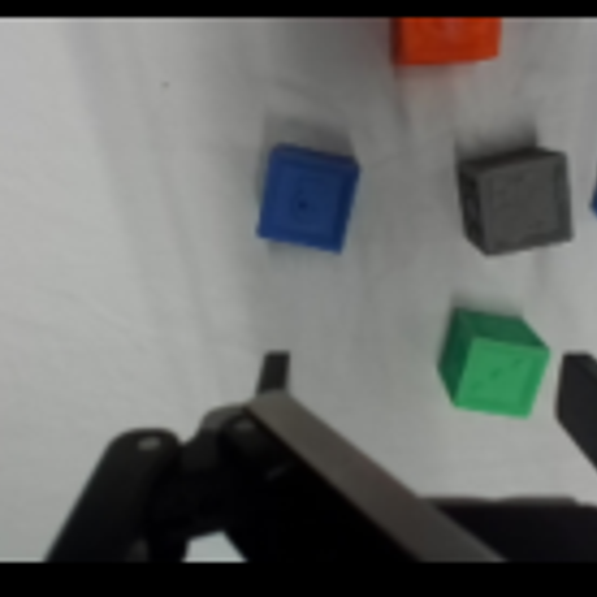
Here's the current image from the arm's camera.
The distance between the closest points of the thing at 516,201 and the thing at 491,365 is 5.6cm.
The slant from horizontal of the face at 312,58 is 0 degrees.
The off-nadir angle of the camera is 20 degrees.
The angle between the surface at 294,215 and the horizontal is 1 degree.
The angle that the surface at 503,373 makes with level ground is 2 degrees.
